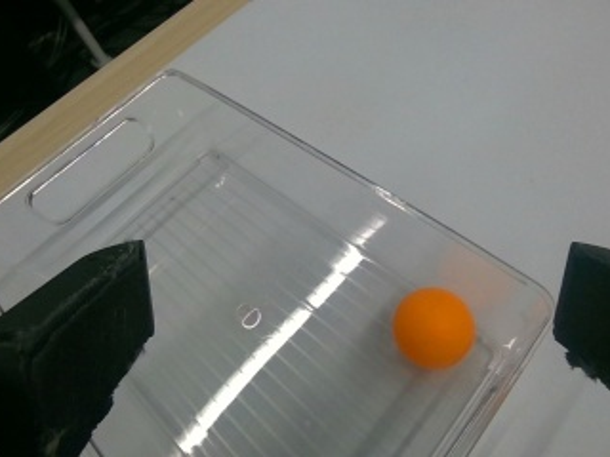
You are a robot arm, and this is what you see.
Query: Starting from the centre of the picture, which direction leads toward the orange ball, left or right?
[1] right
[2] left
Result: [1] right
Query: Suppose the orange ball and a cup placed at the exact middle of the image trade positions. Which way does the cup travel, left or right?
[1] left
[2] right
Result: [2] right
